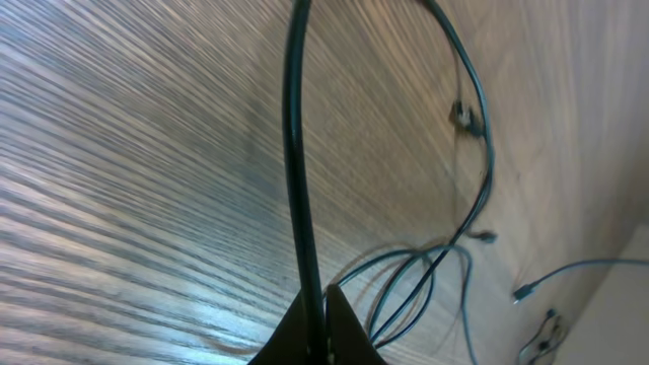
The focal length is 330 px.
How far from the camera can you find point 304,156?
0.151 m

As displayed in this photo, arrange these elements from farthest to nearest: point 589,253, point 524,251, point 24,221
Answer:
point 589,253 > point 524,251 > point 24,221

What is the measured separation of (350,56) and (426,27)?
0.050m

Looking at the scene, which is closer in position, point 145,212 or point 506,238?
point 145,212

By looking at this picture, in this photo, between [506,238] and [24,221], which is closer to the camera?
[24,221]

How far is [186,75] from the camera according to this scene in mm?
111

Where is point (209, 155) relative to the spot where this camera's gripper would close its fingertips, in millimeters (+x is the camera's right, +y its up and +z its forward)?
(-43, 44, 31)

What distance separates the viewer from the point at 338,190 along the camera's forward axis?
6.75 inches

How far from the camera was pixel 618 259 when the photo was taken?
0.817 meters

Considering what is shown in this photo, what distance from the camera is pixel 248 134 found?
13.2 centimetres

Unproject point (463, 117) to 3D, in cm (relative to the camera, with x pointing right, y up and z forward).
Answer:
(9.0, 4.3, 21.3)

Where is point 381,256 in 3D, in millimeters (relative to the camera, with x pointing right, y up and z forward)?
(37, -48, 217)

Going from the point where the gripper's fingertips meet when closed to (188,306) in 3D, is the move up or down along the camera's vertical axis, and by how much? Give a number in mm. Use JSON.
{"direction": "down", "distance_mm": 21}

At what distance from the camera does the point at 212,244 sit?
0.461ft

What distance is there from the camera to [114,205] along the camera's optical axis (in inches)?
4.43

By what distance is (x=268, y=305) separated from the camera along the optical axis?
173mm

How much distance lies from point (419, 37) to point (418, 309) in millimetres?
214

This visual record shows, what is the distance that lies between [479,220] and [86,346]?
0.275 metres

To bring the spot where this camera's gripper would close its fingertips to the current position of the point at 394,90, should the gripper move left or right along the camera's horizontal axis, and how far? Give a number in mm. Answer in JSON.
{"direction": "right", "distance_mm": 37}

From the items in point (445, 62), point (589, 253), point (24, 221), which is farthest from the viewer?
point (589, 253)

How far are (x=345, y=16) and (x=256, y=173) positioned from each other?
0.076 metres

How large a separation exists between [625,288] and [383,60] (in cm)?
98.8

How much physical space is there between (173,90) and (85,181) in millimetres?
41

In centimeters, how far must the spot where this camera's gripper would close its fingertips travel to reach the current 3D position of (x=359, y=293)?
13.1

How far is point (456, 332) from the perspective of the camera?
349mm

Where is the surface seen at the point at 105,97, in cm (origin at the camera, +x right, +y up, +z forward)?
(-6.7, 2.6, 10.0)

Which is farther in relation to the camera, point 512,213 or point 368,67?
point 512,213
